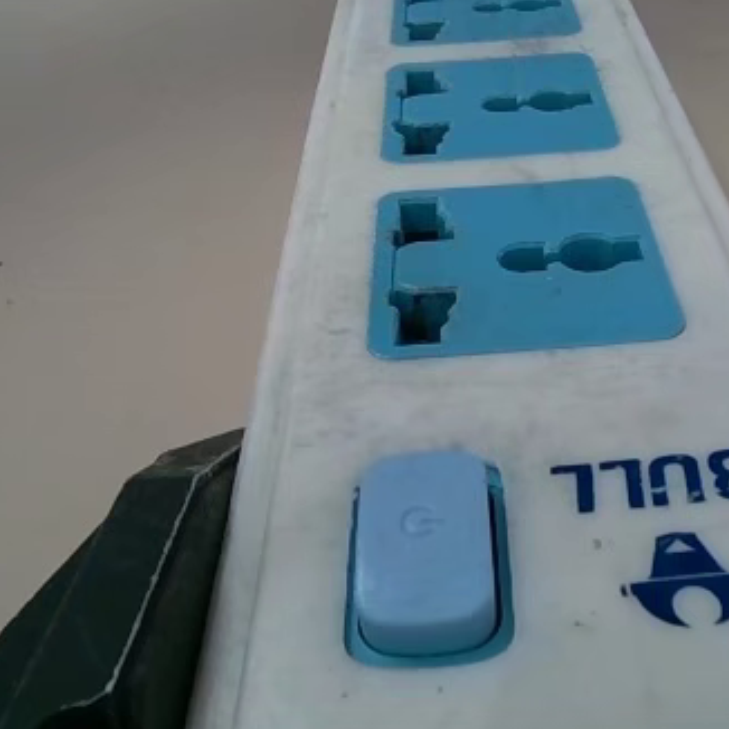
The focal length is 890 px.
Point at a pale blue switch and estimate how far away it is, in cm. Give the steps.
Pixel: (423, 557)
Edge pixels: (349, 555), (499, 555)
Apparent span = 499 − 349 = 150 px
Real span ≈ 1.1 cm
Depth = focal length × real span / apparent span = 890 × 1.1 / 150 = 6.5 cm
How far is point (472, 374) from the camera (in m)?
0.086
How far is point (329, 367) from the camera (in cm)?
8.8
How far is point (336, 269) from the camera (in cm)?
10.2
